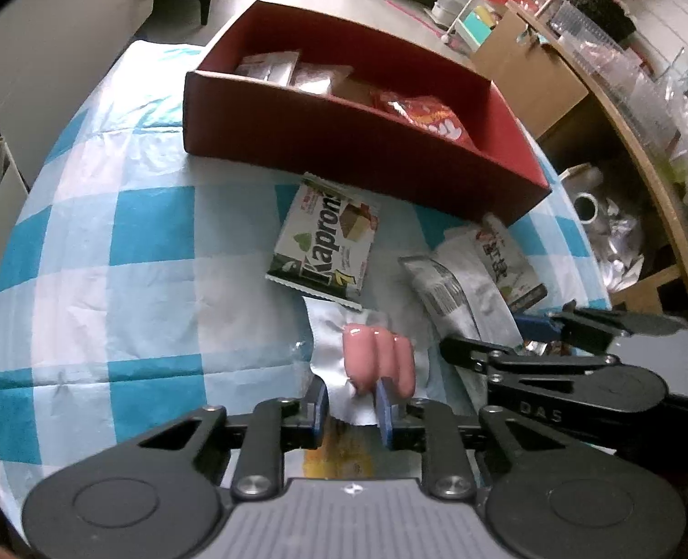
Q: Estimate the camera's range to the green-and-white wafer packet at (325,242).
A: 205 millimeters
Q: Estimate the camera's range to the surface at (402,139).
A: 210 millimeters
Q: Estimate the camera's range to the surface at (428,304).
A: 215 millimeters
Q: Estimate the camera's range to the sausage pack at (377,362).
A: 148 millimeters
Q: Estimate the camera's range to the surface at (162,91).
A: 237 millimeters
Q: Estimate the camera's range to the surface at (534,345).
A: 220 millimeters
